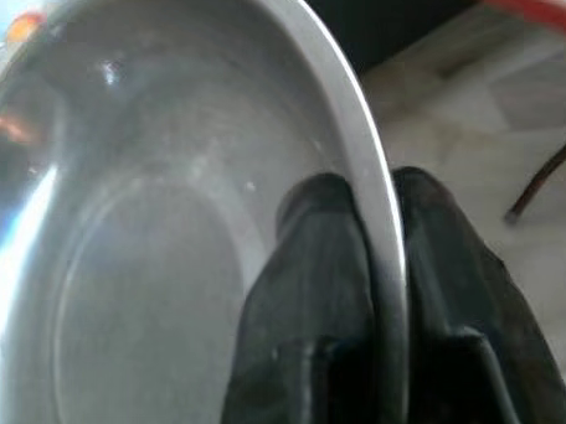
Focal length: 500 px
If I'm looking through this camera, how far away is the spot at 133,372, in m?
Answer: 0.148
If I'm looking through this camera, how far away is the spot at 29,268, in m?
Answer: 0.194
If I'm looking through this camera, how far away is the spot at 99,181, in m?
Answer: 0.182
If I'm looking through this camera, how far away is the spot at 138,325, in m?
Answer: 0.151
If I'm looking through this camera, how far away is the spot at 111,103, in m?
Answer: 0.172
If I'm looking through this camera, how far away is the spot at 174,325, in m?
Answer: 0.138
